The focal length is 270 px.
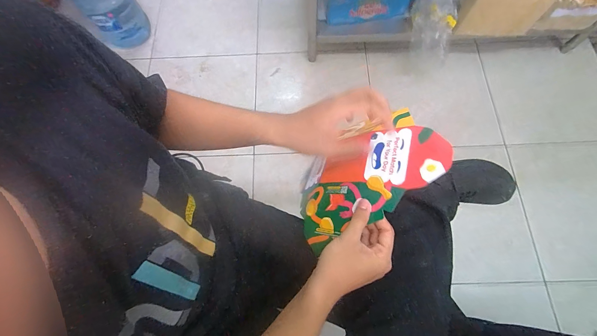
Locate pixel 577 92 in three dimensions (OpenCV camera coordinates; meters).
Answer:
(1.531, -0.413, 1.463)

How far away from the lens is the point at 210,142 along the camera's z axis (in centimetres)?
39.1

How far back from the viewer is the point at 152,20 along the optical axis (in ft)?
5.57

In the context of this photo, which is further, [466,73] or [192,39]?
[192,39]

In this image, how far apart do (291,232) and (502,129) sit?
1.34 meters

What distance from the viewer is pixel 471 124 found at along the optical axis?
1.33m

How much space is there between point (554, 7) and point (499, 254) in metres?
1.18

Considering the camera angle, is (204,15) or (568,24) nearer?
(568,24)

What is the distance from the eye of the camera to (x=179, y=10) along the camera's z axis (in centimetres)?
174.9

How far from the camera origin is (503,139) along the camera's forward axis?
1.30 metres

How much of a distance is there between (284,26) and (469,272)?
1690 mm

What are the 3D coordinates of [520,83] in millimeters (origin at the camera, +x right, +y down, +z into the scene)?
(1297, -495, 1558)

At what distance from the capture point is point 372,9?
130.4 centimetres

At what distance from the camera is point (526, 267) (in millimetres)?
1116

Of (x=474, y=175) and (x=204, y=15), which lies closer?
(x=474, y=175)

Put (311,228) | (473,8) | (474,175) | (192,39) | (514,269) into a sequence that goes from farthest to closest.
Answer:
(192,39), (473,8), (514,269), (474,175), (311,228)

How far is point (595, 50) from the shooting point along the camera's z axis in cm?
148.7

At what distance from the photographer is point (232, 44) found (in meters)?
1.54

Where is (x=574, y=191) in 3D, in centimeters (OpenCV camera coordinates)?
(141.3, 12.1, 136.1)

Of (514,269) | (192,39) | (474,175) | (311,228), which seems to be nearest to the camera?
(311,228)

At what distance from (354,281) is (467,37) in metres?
1.60

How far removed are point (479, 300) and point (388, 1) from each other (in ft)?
4.75

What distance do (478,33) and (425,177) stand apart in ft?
4.75
